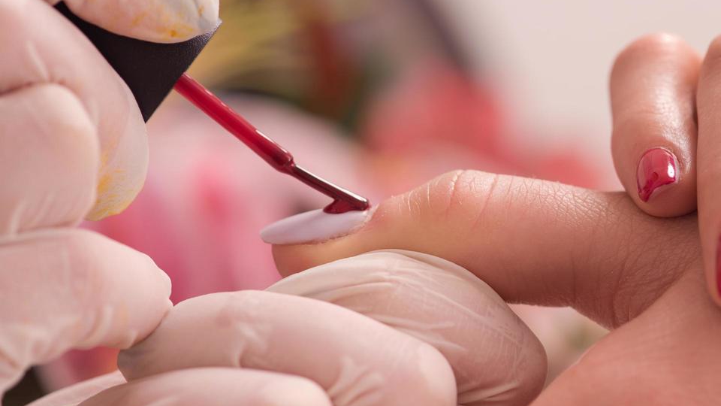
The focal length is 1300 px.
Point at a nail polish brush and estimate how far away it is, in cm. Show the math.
Pixel: (173, 76)
Opposite edges: (58, 5), (367, 208)
Apparent size = sqrt((367 - 58)^2 + (208 - 5)^2) = 370 px
Physical size: about 4.6 cm
Depth = focal length * physical size / apparent size = 1300 * 4.6 / 370 = 16.2 cm
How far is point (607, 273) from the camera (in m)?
0.194
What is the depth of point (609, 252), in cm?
19.3
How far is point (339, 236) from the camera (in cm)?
19.7
